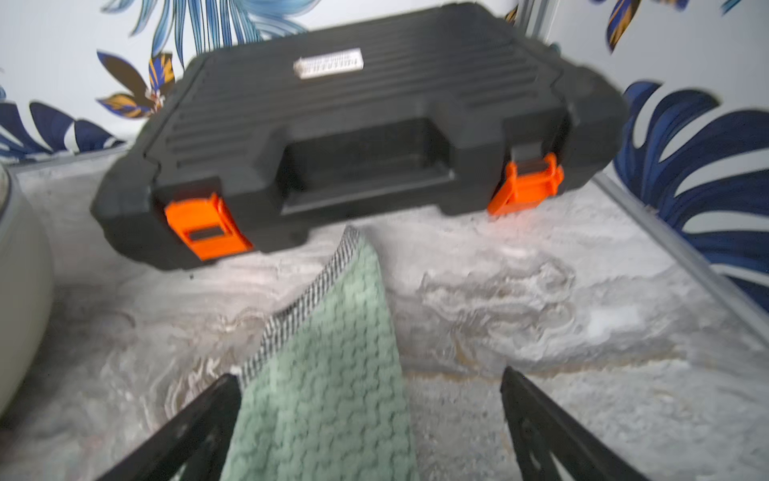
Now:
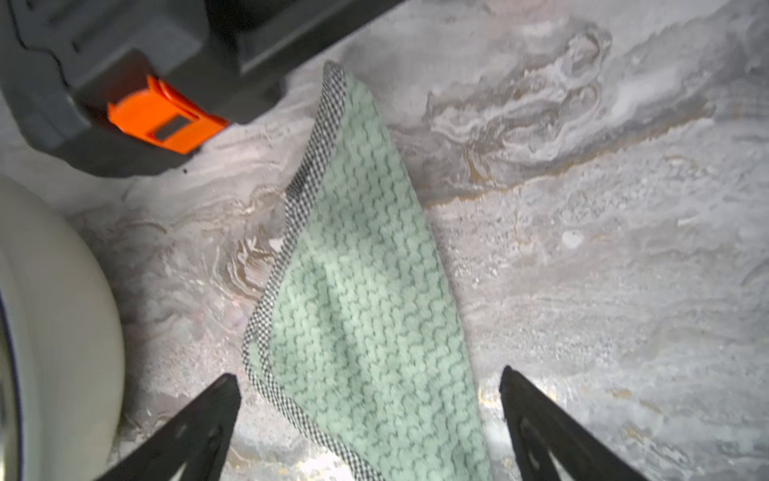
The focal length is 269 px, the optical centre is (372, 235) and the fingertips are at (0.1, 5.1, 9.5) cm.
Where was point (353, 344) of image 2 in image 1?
out of view
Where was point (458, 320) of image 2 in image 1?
out of view
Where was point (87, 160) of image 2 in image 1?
[120, 236]
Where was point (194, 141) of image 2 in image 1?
[216, 252]
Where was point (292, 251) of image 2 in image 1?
[251, 379]
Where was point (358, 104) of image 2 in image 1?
[363, 259]
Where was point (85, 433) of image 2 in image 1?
out of view
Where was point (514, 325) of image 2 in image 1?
out of view
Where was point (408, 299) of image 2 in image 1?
out of view
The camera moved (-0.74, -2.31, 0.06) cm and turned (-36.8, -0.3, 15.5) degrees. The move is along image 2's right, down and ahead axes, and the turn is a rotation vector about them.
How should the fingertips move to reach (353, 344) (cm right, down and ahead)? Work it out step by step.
Same point in image 1: out of view, so can't triangulate
Estimated depth ≈ 17.3 cm
Right of the camera ≈ -1.2 cm
Down from the camera ≈ 6.5 cm
From the fingertips = (right, down, depth) - fingertips = (-1.2, 6.5, 17.3) - (0.1, 5.1, 9.5) = (-1.3, 1.4, 7.8) cm
Between the fingers? no
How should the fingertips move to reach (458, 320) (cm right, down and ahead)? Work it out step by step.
Same point in image 1: out of view, so can't triangulate
Estimated depth ≈ 15.9 cm
Right of the camera ≈ 5.1 cm
Down from the camera ≈ 4.7 cm
From the fingertips = (right, down, depth) - fingertips = (5.1, 4.7, 15.9) - (0.1, 5.1, 9.5) = (5.0, -0.4, 6.4) cm
Between the fingers? no
